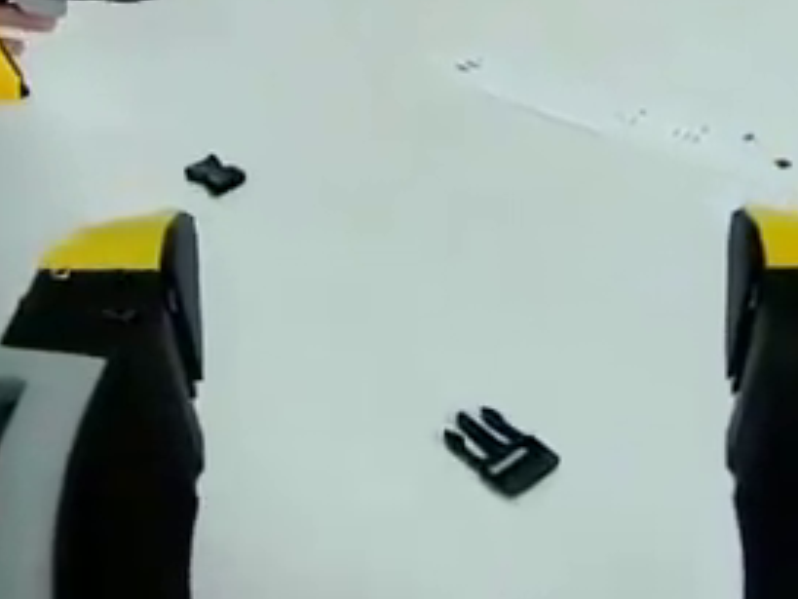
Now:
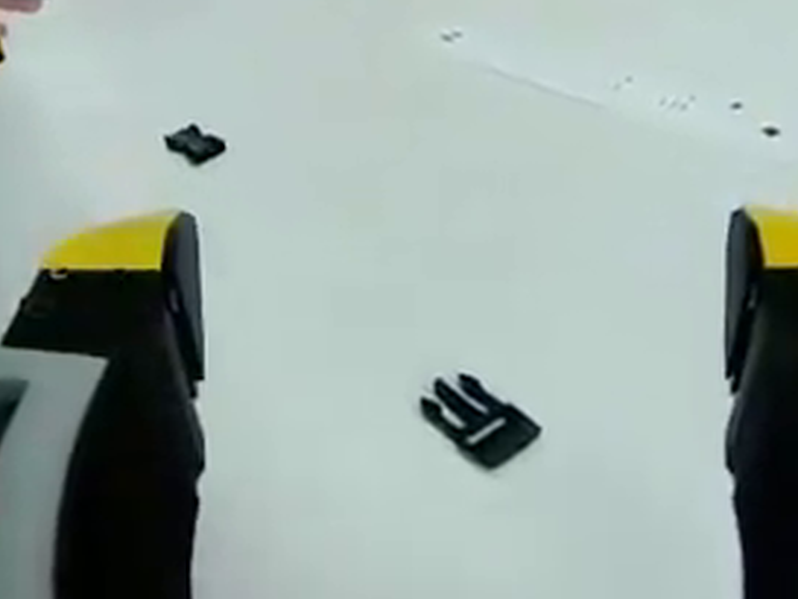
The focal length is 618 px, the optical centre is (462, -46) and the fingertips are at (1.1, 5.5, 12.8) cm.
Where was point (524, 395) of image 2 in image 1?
[540, 427]
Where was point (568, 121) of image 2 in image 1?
[581, 151]
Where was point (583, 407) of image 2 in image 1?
[597, 438]
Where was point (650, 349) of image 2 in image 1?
[662, 379]
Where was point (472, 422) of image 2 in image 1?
[494, 452]
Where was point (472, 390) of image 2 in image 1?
[494, 422]
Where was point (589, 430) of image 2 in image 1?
[604, 461]
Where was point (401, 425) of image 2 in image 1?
[423, 455]
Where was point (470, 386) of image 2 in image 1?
[492, 418]
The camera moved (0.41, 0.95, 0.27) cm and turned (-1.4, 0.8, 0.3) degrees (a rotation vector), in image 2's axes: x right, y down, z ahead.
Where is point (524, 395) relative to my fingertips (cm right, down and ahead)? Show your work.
Match in image 1: (540, 427)
Lens distortion: too large to triangulate
Depth by eye ~ 15.0 cm
Right of the camera ~ 1.9 cm
Down from the camera ~ 13.3 cm
From the fingertips = (right, down, depth) - fingertips = (1.9, 13.3, 15.0) - (1.1, 5.5, 12.8) = (0.8, 7.8, 2.2) cm
Is that point where the fingertips would close? no
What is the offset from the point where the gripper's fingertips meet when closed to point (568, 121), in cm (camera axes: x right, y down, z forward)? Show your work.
Match in image 1: (581, 151)
Lens distortion: too large to triangulate
Depth by eye ~ 33.6 cm
Right of the camera ~ 6.0 cm
Down from the camera ~ 9.4 cm
From the fingertips = (right, down, depth) - fingertips = (6.0, 9.4, 33.6) - (1.1, 5.5, 12.8) = (4.9, 3.9, 20.8) cm
Is that point where the fingertips would close? no
